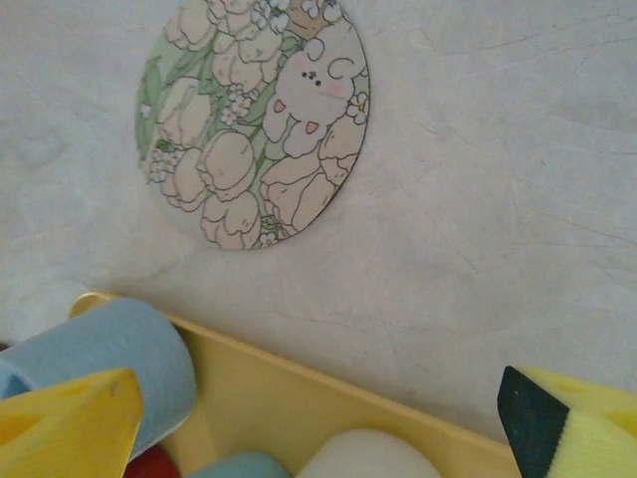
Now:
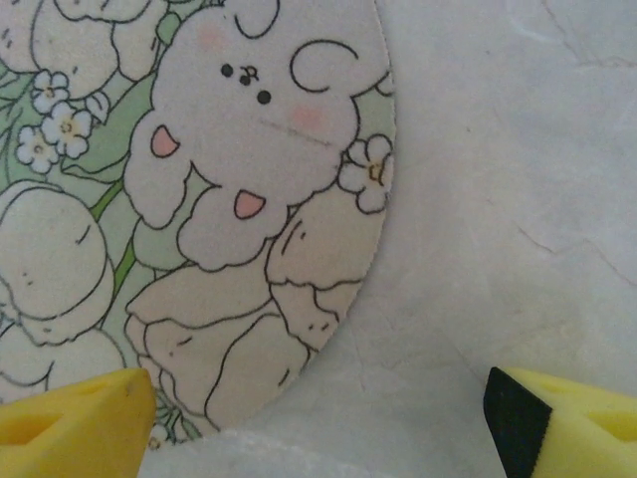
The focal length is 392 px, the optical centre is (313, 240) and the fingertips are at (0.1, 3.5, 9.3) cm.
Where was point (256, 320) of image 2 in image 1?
[314, 176]
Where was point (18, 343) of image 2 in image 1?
[214, 201]
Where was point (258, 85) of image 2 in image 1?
[315, 78]
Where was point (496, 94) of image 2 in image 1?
[408, 71]
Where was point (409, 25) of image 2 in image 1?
[373, 48]
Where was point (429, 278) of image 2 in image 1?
[385, 150]
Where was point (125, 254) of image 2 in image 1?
[261, 155]
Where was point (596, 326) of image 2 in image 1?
[456, 163]
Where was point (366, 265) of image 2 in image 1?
[358, 146]
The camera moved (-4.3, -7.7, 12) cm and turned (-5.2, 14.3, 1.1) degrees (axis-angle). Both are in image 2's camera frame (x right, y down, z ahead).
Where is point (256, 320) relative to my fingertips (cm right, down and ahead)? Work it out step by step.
Same point in image 1: (314, 176)
Lens distortion: small
With the camera's turn undone = (314, 176) rotated by (5.2, -14.3, -1.1) degrees = (211, 137)
Disparity in y = 137 - 320 = -183 px
Pixels from centre = 137 - 240 = -103 px
Depth = (focal length · move down - pixels from centre · move ahead) / disparity = (392 · (-7.7) - (-103) · 12) / (-183) = (-3018.4 - (-1236)) / (-183) = -1782.4 / (-183) = 9.7 cm
Right of the camera = (x - centre x) · depth / focal length = (256 - 313) · 9.7 / 392 = -1.4 cm
Down from the camera = (y - centre y) · depth / focal length = (320 - 240) · 9.7 / 392 = 2.0 cm
Offset = (right, down, depth) - fingertips = (-1.4, 2.0, 9.7) - (0.1, 3.5, 9.3) = (-1.5, -1.5, 0.4) cm
Between the fingers? maybe
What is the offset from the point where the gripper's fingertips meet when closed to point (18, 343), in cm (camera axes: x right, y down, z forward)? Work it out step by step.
Same point in image 1: (214, 201)
Lens distortion: small
With the camera's turn undone = (214, 201) rotated by (5.2, -14.3, -1.1) degrees = (97, 162)
Disparity in y = 162 - 343 = -181 px
Pixels from centre = 162 - 240 = -78 px
Depth = (focal length · move down - pixels from centre · move ahead) / disparity = (392 · (-7.7) - (-78) · 12) / (-181) = (-3018.4 - (-936)) / (-181) = -2082.4 / (-181) = 11.5 cm
Right of the camera ≈ -8.8 cm
Down from the camera ≈ 3.1 cm
Offset = (right, down, depth) - fingertips = (-8.8, 3.1, 11.5) - (0.1, 3.5, 9.3) = (-8.9, -0.4, 2.2) cm
Between the fingers? no
